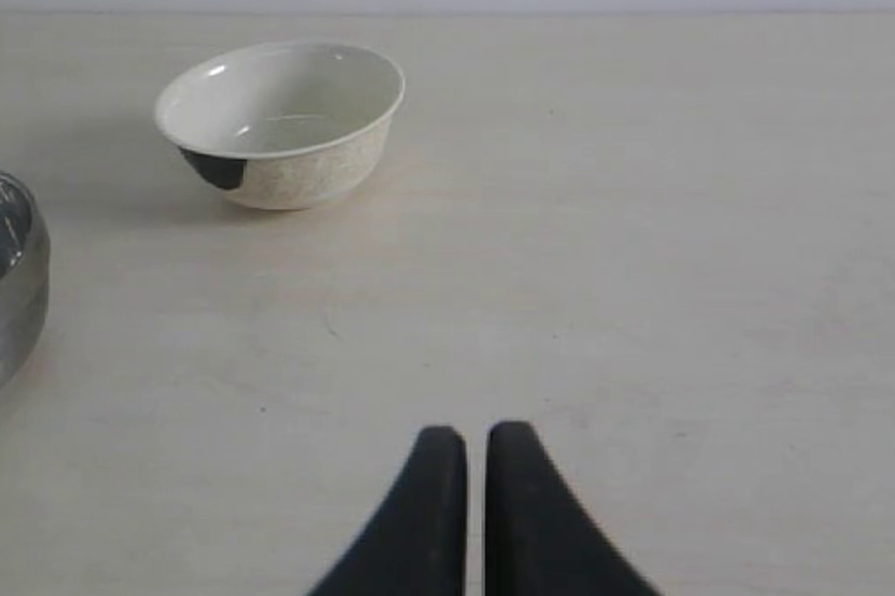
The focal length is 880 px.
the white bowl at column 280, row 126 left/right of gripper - left
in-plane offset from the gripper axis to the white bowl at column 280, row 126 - left: 11cm; down: 4cm
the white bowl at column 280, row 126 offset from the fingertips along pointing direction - 40cm
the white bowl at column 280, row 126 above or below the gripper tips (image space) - above
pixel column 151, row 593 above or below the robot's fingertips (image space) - below
